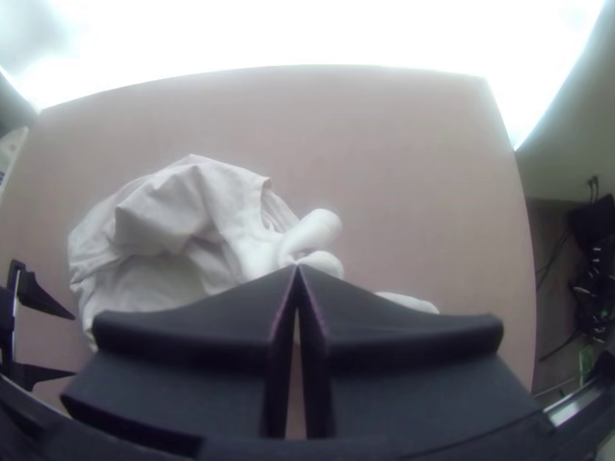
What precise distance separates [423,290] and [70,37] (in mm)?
1000

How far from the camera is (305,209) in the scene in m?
0.375

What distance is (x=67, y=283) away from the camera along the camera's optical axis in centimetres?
37.8

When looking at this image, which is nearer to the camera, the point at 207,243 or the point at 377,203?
the point at 207,243

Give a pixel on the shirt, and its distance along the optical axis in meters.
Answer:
(170, 231), 0.304 meters

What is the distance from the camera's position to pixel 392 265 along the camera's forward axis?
0.339 metres

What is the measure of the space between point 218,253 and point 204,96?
32.2 cm

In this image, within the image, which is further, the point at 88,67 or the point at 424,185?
the point at 88,67

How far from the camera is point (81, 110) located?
0.532m

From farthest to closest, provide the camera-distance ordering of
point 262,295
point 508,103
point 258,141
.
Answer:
point 508,103, point 258,141, point 262,295

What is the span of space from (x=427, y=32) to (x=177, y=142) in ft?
1.744

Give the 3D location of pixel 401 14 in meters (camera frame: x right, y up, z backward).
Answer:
(0.190, 0.411, -0.434)

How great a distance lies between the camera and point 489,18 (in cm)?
38.8

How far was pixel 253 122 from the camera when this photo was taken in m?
0.435

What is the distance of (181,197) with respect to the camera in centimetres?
30.3

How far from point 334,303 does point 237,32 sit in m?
0.648

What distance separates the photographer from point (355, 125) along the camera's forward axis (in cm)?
41.0

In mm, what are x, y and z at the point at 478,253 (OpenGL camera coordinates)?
(218, -36, -329)
